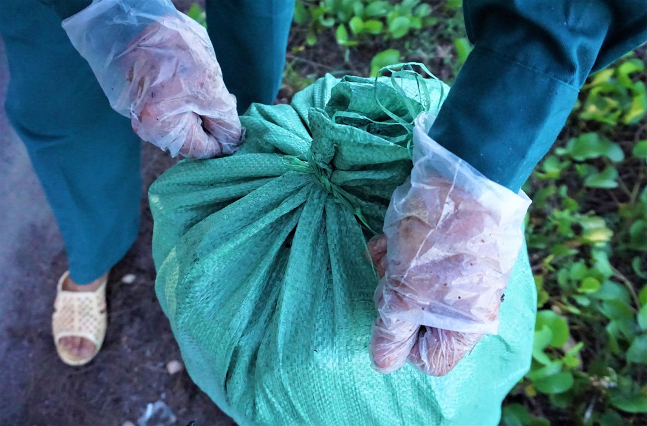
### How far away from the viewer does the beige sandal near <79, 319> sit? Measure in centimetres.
Around 90.8 cm.

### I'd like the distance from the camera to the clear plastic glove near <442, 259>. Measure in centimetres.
Estimated at 51.1 cm.

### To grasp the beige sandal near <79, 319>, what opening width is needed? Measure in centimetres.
About 8.4 cm, judging by the image.

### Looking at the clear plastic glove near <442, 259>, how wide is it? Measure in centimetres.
I'd estimate 12.2 cm.

